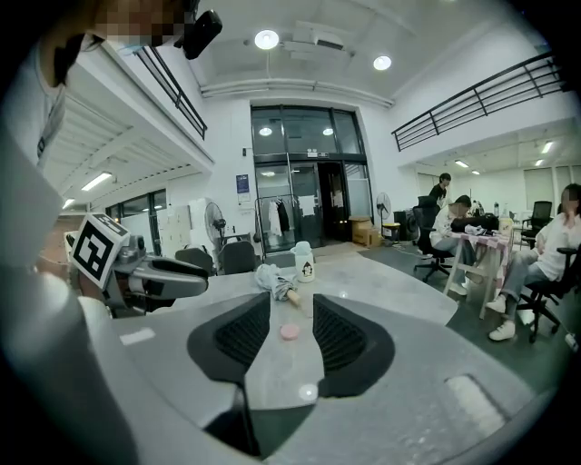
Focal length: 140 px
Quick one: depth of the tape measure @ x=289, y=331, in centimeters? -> Roughly 32.3 centimeters.
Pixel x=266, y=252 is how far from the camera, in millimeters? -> Pixel x=266, y=252 sits about 3491 millimeters away.
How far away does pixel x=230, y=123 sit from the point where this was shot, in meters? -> Maybe 2.916 meters.
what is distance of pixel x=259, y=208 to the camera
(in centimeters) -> Estimated at 329.1 centimeters.
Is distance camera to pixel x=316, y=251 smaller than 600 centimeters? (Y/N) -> Y.
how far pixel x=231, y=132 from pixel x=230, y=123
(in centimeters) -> Approximately 29.9 centimeters.
